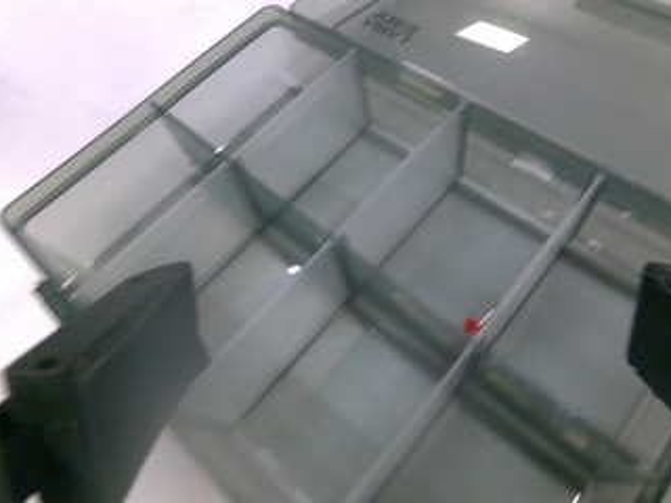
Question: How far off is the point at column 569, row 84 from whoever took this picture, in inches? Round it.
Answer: ~7 in

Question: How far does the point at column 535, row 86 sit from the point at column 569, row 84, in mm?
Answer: ~14 mm

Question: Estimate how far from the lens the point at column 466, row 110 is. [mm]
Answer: ~147 mm

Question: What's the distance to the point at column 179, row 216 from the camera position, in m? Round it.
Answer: ~0.15 m

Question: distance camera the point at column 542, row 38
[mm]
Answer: ~205 mm

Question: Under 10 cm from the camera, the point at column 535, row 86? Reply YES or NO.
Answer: NO

